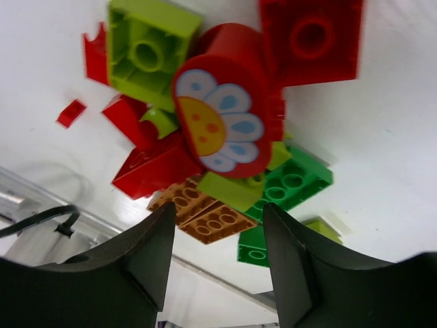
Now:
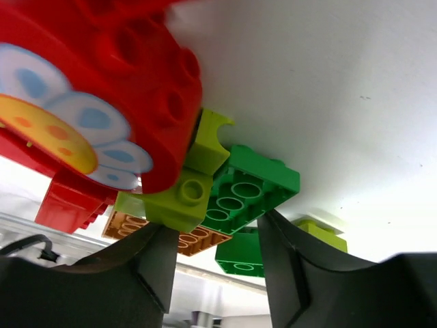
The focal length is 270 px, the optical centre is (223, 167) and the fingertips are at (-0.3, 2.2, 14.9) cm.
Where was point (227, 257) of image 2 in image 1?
[247, 242]
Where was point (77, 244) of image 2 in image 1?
[92, 224]
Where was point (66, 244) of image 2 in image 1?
[82, 223]
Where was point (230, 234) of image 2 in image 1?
[256, 221]
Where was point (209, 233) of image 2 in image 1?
[238, 220]
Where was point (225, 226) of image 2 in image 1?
[256, 214]
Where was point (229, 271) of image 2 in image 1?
[242, 259]
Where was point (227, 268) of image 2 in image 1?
[242, 255]
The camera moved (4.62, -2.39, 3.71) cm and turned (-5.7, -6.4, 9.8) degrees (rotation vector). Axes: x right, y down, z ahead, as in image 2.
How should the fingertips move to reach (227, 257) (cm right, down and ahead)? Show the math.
Same point in image 1: (247, 242)
Lens distortion: small
With the camera's turn undone = (247, 242) rotated by (5.7, 6.4, -9.8) degrees = (287, 207)
Parallax in x = 287 - 227 = 60 px
Pixels from centre = 287 - 223 = 64 px
Depth = (focal length × move right - pixels from centre × move ahead) / parallax = (270 × 4.62 - 64 × 3.71) / 60 = (1247.4 - 237.44) / 60 = 1009.96 / 60 = 16.8 cm
Right of the camera = (x - centre x) × depth / focal length = (227 - 223) × 16.8 / 270 = 0.2 cm
Down from the camera = (y - centre y) × depth / focal length = (257 - 167) × 16.8 / 270 = 5.6 cm
From the fingertips = (right, down, depth) - fingertips = (0.2, 5.6, 16.8) - (-0.3, 2.2, 14.9) = (0.5, 3.4, 1.9) cm
Would closing now pinch that exact spot? no
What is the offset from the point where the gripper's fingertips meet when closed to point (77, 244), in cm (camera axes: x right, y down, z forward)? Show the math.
Same point in image 1: (92, 224)
Lens distortion: small
With the camera's turn undone = (92, 224) rotated by (5.7, 6.4, -9.8) degrees = (138, 212)
Parallax in x = 138 - 77 = 61 px
Pixels from centre = 138 - 223 = -85 px
Depth = (focal length × move right - pixels from centre × move ahead) / parallax = (270 × 4.62 - (-85) × 3.71) / 61 = (1247.4 - (-315.35)) / 61 = 1562.75 / 61 = 25.6 cm
Right of the camera ≈ -14.0 cm
Down from the camera ≈ 7.4 cm
From the fingertips = (right, down, depth) - fingertips = (-14.0, 7.4, 25.6) - (-0.3, 2.2, 14.9) = (-13.7, 5.2, 10.7) cm
Would closing now pinch that exact spot? no
